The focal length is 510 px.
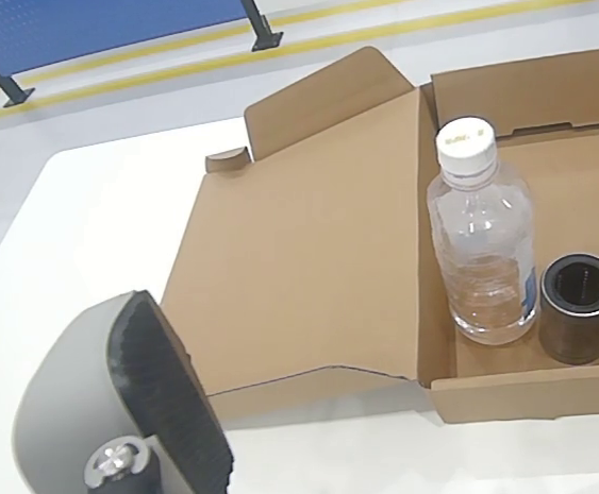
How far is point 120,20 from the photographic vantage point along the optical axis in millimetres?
2781

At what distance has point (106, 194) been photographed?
677 millimetres

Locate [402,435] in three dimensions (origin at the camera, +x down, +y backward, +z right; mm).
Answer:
(135, -351, 72)

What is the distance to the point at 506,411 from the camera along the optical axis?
0.315 m

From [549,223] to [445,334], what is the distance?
144 mm

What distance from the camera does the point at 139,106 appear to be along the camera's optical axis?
2619 mm

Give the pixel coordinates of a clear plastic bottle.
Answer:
(483, 247)

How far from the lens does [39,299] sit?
0.599 metres

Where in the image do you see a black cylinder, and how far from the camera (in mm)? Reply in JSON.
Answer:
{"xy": [580, 305], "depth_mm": 285}

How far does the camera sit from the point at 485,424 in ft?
1.087

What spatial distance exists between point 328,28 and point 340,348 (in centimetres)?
239.9

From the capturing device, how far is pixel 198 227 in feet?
1.859

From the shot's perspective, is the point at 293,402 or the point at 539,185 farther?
the point at 539,185

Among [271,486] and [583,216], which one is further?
[583,216]

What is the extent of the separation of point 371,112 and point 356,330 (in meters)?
0.247

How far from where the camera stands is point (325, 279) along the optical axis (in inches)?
16.04

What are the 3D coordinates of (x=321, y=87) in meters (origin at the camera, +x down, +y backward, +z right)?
(-0.157, -0.525, 0.023)

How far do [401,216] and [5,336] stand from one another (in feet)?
1.434

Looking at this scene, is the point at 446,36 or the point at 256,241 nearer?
the point at 256,241
